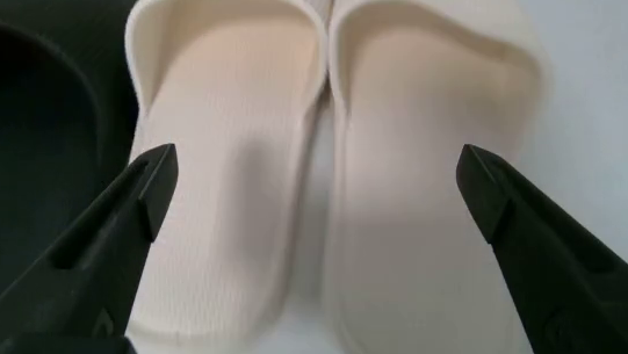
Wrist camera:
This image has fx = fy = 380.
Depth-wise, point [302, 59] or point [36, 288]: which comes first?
Point [36, 288]
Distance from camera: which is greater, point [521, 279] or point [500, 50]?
Point [500, 50]
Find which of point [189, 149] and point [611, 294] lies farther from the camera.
Point [189, 149]
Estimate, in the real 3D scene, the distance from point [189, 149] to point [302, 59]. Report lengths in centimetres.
7 centimeters
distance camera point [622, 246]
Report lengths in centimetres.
17 centimeters
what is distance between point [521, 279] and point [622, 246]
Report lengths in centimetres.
11 centimeters
